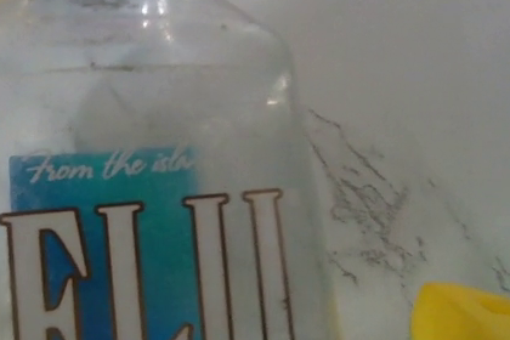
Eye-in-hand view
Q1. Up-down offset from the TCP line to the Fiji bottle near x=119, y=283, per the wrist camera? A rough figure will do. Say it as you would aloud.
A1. Three centimetres up

